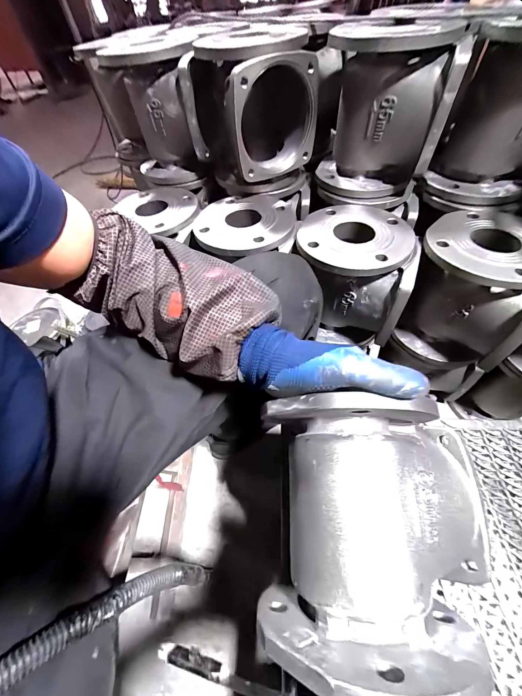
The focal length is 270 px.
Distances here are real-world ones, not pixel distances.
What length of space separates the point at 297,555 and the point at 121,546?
240mm

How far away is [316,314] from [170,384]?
0.600ft

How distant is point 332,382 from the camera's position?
0.722 ft

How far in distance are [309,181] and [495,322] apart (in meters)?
0.424

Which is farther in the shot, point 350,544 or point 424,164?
point 424,164

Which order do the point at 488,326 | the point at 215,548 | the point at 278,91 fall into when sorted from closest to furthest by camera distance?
the point at 488,326
the point at 278,91
the point at 215,548

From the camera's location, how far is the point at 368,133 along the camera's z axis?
451 mm

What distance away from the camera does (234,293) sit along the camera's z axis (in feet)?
0.859

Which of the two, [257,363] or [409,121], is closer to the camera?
[257,363]

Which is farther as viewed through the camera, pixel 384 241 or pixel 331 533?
pixel 384 241

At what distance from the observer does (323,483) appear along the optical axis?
9.49 inches

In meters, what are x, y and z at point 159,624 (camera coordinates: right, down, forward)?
(-0.178, 0.480, 0.467)

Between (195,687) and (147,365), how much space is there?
1.731ft

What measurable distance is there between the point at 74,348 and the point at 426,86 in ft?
1.881

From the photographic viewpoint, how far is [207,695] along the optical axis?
41.7 centimetres

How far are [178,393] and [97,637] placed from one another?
0.224 meters

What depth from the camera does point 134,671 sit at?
1.442 feet

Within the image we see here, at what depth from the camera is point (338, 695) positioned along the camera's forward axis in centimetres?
17.0

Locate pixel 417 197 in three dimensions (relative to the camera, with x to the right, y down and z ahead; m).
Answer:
(0.289, -0.280, 0.521)

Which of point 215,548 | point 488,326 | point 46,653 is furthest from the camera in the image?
point 215,548

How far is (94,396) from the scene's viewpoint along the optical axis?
30.2 centimetres

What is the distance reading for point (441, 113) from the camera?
0.373m

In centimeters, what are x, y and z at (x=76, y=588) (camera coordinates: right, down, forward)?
(-16.7, 21.7, 24.1)
